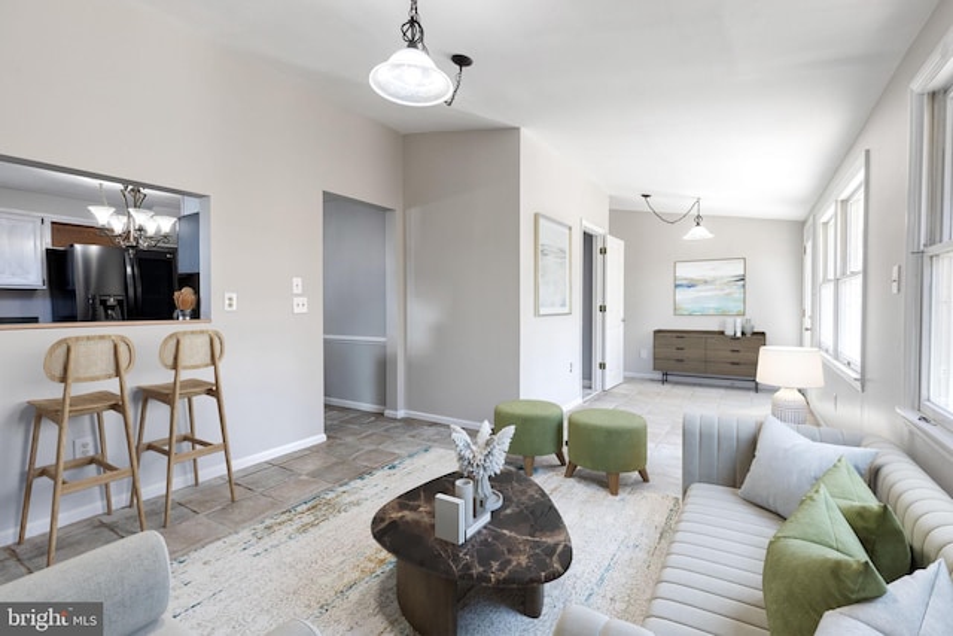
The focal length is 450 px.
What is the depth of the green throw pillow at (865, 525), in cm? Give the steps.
Edges: (834, 463), (907, 574)
True size ~ 34.4 cm
Size in the image = sqrt((907 - 834)**2 + (574 - 463)**2) = 133 px
Depth = focal length * true size / size in the image = 450 * 34.4 / 133 = 116.4 cm
